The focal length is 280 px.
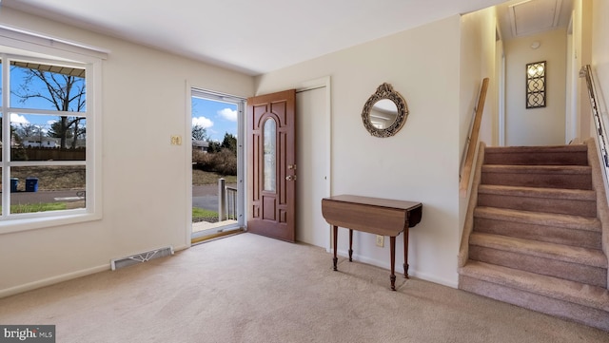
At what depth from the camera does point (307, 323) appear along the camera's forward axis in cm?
184

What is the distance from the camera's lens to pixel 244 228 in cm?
418

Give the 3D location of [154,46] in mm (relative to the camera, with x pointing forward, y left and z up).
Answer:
(2980, 1606, 1346)

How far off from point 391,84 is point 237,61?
1.93 meters

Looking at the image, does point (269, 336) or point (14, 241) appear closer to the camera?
point (269, 336)

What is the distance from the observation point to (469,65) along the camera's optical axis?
105 inches

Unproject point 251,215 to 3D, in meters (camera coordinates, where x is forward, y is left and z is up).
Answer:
(4.08, 0.77, -0.64)

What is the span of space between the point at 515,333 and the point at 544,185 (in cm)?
166

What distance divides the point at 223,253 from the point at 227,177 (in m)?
2.10

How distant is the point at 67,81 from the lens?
2.65 meters

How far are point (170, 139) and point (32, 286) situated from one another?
69.0 inches

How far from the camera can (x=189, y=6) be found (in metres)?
2.21

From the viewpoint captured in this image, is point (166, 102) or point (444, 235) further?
point (166, 102)

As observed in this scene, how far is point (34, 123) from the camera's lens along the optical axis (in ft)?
8.20

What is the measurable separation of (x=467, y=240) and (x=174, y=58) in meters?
3.60

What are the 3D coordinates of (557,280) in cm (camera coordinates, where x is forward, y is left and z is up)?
(201, -183, -79)

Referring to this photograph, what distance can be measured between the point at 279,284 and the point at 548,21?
17.1 ft

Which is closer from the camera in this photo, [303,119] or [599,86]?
[599,86]

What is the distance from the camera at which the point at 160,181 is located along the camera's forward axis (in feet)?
10.2

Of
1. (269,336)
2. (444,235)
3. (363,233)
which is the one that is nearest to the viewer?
(269,336)

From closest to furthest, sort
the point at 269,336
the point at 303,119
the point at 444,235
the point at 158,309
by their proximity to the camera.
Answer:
1. the point at 269,336
2. the point at 158,309
3. the point at 444,235
4. the point at 303,119

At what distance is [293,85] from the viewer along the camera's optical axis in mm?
3643

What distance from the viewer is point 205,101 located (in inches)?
170
